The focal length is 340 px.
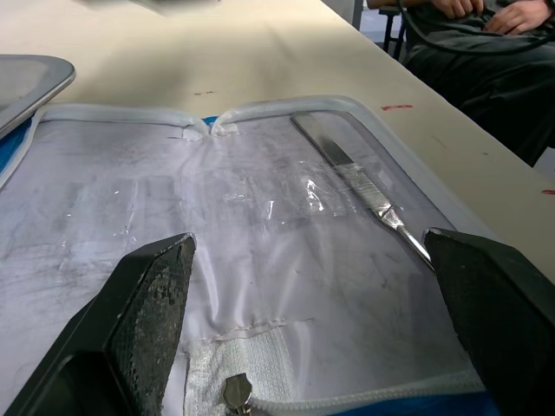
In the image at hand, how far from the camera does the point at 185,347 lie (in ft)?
0.284

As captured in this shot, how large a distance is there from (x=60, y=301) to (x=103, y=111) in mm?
124

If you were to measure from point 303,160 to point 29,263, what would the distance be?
0.107m

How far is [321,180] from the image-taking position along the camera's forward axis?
14.0 centimetres

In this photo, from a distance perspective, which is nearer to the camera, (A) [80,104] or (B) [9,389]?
(B) [9,389]

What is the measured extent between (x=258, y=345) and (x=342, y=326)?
23mm

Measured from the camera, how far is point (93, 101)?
0.666 feet

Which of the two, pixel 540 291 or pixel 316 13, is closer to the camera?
pixel 540 291

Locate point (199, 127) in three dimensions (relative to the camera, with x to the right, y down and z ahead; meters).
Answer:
(-0.040, -0.040, 0.174)

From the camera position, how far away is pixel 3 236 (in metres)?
0.113

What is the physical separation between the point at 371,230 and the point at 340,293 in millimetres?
30

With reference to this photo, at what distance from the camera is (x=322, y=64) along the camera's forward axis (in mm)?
270

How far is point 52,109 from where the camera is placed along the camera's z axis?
181mm

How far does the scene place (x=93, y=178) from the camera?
0.139 meters

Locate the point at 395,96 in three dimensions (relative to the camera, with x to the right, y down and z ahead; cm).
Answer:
(7.7, -7.2, 22.6)

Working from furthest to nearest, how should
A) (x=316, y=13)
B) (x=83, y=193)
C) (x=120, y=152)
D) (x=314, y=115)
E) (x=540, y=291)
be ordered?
1. (x=316, y=13)
2. (x=314, y=115)
3. (x=120, y=152)
4. (x=83, y=193)
5. (x=540, y=291)

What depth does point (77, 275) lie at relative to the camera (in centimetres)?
10.2
